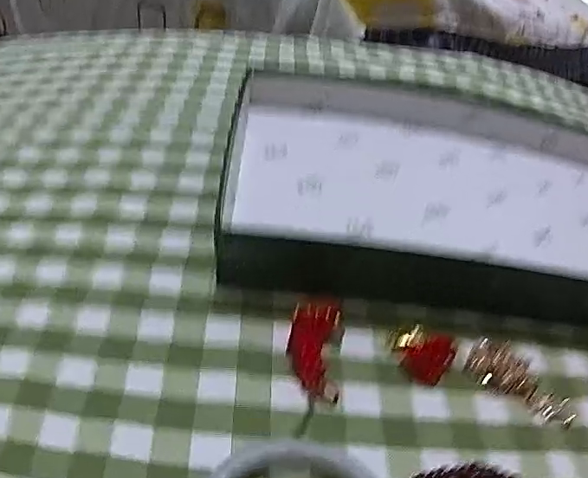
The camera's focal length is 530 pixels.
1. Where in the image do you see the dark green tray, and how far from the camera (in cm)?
[453, 279], 23 cm
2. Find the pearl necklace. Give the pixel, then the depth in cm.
not in frame
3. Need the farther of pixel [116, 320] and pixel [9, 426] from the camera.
pixel [116, 320]
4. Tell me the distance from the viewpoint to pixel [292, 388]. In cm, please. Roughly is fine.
20
